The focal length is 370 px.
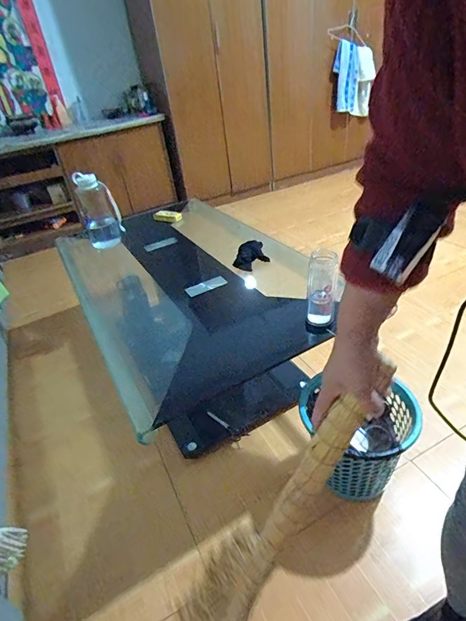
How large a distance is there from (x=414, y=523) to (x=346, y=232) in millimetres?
1846

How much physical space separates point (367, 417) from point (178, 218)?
1.349m

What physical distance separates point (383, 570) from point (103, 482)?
816 millimetres

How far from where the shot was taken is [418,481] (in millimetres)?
982

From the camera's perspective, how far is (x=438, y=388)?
128.9 centimetres

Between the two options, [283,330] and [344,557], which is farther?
[283,330]

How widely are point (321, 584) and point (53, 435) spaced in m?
0.914

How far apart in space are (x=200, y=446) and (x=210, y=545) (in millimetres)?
303

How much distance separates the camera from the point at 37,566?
94.4 centimetres

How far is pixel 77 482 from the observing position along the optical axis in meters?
1.144

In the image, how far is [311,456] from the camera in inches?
18.77

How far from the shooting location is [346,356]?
0.424m

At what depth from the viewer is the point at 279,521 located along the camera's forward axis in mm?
526

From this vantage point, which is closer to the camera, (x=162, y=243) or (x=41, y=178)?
(x=162, y=243)

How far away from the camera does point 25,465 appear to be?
44.95 inches

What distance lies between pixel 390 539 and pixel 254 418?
1.653 ft

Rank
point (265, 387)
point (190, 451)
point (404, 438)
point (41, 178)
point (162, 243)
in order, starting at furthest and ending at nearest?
point (41, 178), point (162, 243), point (265, 387), point (190, 451), point (404, 438)

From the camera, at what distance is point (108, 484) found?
1.142 meters

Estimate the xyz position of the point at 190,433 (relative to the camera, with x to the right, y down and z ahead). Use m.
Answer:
(-0.135, 0.385, 1.155)

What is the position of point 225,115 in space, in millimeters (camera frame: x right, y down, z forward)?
(-47, -1202, 2266)

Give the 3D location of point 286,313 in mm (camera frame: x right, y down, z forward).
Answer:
(199, 10, 1376)

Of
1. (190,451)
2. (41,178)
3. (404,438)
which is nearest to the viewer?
(404,438)

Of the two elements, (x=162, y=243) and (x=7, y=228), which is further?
(x=7, y=228)
